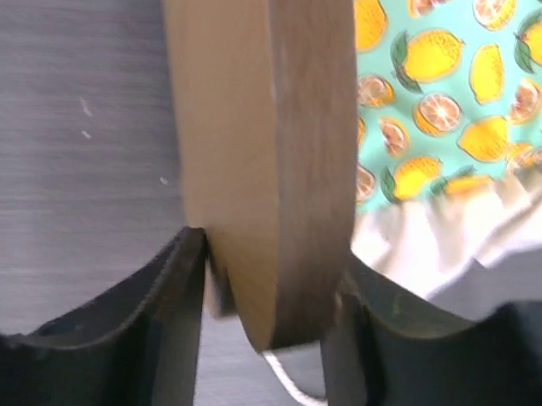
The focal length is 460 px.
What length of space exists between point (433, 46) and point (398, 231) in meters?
0.079

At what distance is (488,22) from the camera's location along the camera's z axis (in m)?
0.187

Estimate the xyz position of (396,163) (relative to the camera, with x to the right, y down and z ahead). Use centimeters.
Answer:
(5.4, -1.7, 19.6)

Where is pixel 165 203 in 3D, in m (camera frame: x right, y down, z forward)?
(-0.067, 0.000, 0.292)

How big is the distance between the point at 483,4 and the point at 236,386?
0.255 metres

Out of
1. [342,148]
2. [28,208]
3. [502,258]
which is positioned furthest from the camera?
[502,258]

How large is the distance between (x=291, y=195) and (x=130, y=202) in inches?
9.34

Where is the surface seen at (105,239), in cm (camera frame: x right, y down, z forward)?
(-10.2, 2.3, 28.4)

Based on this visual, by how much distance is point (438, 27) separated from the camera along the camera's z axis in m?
0.186

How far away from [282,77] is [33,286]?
0.868 ft

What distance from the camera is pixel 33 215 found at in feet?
0.904

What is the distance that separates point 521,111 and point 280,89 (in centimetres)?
17.3

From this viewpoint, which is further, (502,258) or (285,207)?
(502,258)

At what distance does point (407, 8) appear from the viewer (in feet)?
0.606

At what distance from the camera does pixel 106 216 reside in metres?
0.285

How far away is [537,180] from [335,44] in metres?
0.200

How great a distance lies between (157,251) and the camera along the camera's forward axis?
0.290 meters

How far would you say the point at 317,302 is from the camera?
3.08 inches

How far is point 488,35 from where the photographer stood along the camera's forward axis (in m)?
0.188

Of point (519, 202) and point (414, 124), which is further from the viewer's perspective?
point (519, 202)

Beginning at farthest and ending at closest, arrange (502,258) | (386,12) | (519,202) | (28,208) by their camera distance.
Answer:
1. (502,258)
2. (28,208)
3. (519,202)
4. (386,12)

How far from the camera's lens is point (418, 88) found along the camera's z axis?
19.1cm

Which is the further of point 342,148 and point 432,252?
point 432,252
